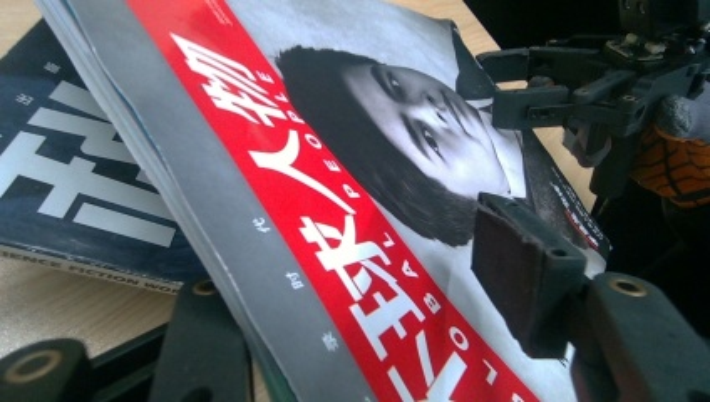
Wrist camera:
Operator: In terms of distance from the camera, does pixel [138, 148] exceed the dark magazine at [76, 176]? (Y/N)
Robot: N
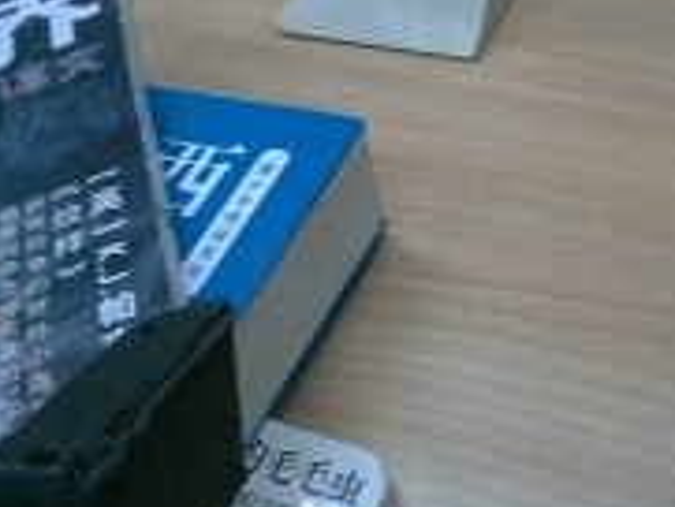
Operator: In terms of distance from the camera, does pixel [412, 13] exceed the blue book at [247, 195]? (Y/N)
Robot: Y
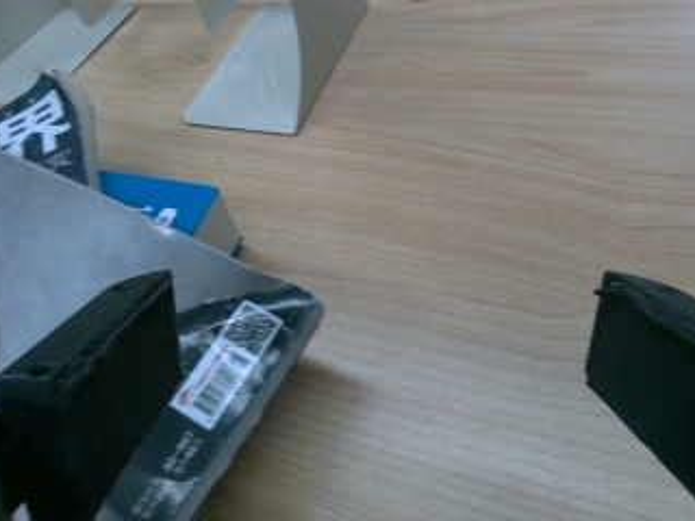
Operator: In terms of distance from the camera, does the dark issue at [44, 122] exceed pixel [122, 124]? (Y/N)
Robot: N
